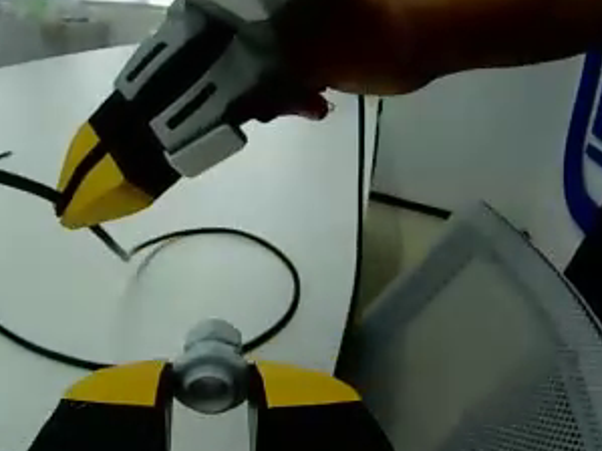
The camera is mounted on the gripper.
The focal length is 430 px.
the spot at pixel [534, 176] vs the spot at pixel [101, 407] farther: The spot at pixel [534, 176]
depth at the spot at pixel [562, 168]: 222.3 cm
the spot at pixel [482, 449] distance to camera: 23.4 cm
the spot at pixel [375, 264]/the spot at pixel [441, 373] farther from lens: The spot at pixel [375, 264]
depth at the spot at pixel [109, 345]: 32.4 cm
estimated 3D distance, the spot at pixel [101, 407] to the spot at pixel [109, 345]: 27.9 cm
